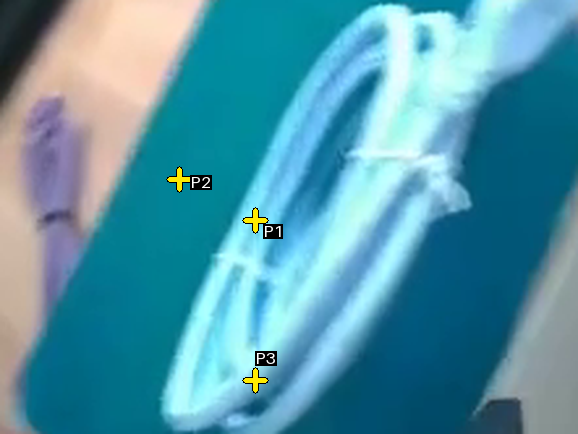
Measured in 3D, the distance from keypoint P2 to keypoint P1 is 0.029 m.
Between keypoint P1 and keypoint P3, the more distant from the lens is keypoint P1.
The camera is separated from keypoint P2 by 0.295 m.
